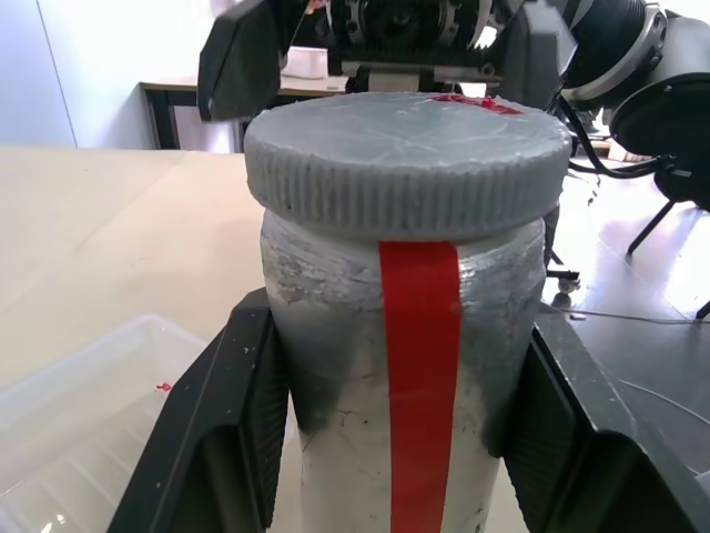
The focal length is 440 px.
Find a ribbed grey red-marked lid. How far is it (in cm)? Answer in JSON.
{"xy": [378, 166], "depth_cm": 5.3}
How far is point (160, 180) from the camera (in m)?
0.490
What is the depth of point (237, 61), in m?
0.114
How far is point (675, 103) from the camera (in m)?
0.248
